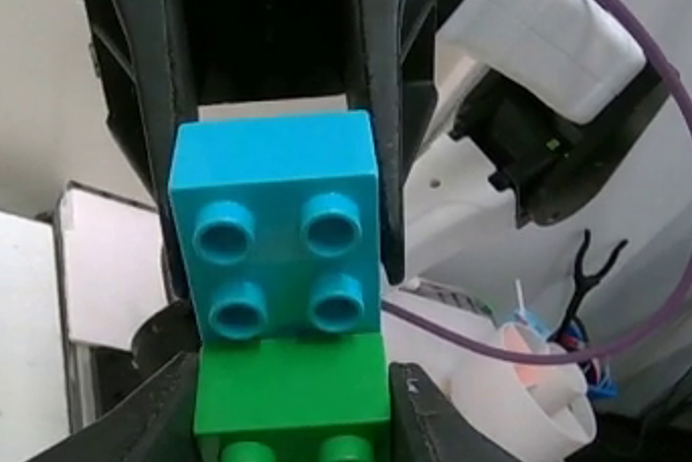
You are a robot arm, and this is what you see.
Is the light blue lego located at (272, 193) less than 6.5 cm wide?
Yes
Toward the light blue lego located at (272, 193), how far does the green brick located at (290, 416) need to go in each camera direction: left/right, up/down, forward/back? (in cm)
Left by 0.2 cm / up by 3.4 cm / back by 0.6 cm
